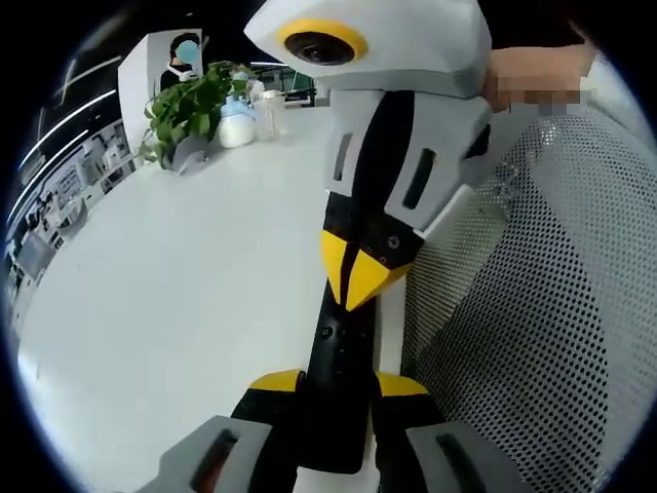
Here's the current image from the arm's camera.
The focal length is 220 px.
**So how much further back is the plant seen at (185, 108) than the black remote seen at (344, 359), then?
[A] 22.4 cm
[B] 15.4 cm
[C] 7.3 cm
[D] 10.6 cm**
A

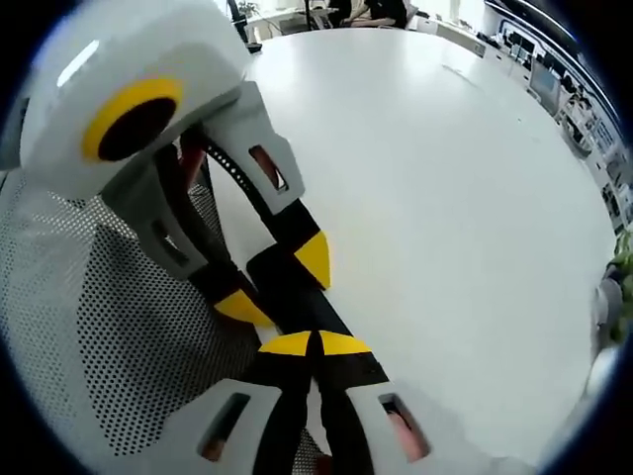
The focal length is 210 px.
**So how much further back is point (298, 107) than the remote seen at (302, 302), then?
[A] 6.5 cm
[B] 11.0 cm**
B

